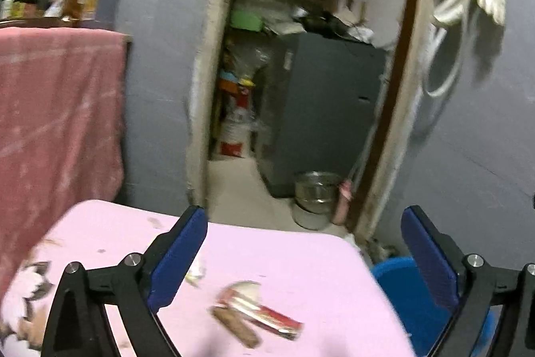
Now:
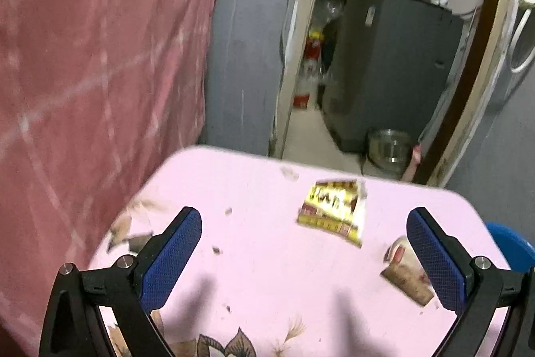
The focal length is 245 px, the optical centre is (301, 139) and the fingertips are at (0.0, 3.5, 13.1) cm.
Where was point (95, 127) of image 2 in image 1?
[16, 182]
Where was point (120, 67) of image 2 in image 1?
[31, 135]
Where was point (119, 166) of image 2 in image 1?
[36, 213]
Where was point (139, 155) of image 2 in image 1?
[53, 205]
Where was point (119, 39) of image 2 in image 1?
[29, 114]
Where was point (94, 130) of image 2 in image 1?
[15, 184]
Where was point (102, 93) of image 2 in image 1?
[18, 156]
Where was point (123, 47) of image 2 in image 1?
[32, 120]
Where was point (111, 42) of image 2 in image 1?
[22, 117]
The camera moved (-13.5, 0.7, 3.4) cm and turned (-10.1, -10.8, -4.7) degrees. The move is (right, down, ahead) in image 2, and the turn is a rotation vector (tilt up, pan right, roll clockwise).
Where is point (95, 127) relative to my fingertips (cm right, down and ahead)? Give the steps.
Match in image 1: (16, 182)
Lens distortion: too large to triangulate
Estimated depth ~ 17.0 cm
Right of the camera ~ -19.4 cm
Down from the camera ~ -1.1 cm
Offset = (right, down, depth) - fingertips = (-19.4, -1.1, 17.0) - (0.0, 3.5, 13.1) = (-19.4, -4.6, 3.9) cm
Would closing now pinch that exact spot? no
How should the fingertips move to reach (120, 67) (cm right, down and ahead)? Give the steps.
Match in image 1: (31, 135)
Lens distortion: too large to triangulate
Estimated depth ~ 19.7 cm
Right of the camera ~ -18.9 cm
Down from the camera ~ -7.5 cm
Offset = (right, down, depth) - fingertips = (-18.9, -7.5, 19.7) - (0.0, 3.5, 13.1) = (-18.9, -11.0, 6.6) cm
Would closing now pinch that exact spot? no
